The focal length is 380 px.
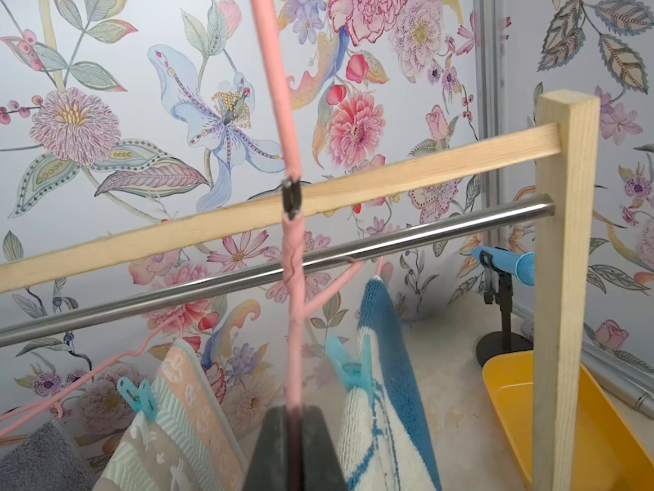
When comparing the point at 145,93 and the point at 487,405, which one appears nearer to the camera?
the point at 145,93

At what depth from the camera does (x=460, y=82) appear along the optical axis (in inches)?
30.35

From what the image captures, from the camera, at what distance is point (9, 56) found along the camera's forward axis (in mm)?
407

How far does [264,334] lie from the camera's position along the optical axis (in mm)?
723

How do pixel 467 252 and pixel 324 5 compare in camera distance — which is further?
pixel 467 252

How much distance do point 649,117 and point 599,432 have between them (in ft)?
1.518

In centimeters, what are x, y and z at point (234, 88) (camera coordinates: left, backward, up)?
(14.2, -55.2, 22.4)

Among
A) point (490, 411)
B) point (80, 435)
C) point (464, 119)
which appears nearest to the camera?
point (80, 435)

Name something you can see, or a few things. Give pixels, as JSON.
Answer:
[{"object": "pink wire hanger", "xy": [297, 295]}, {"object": "teal clothespin", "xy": [348, 364]}, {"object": "striped towel", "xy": [171, 460]}]

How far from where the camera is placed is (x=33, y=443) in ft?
1.247

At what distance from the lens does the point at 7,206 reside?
45.3 centimetres

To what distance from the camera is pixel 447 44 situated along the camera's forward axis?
72.5 centimetres

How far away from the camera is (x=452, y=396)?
2.529 feet

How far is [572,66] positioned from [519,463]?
0.613m

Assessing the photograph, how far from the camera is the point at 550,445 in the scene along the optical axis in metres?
0.268

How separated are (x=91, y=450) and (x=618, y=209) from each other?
98.1cm

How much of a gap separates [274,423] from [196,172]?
1.743 feet

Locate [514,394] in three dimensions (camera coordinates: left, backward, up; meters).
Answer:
(-0.336, -0.741, -0.251)
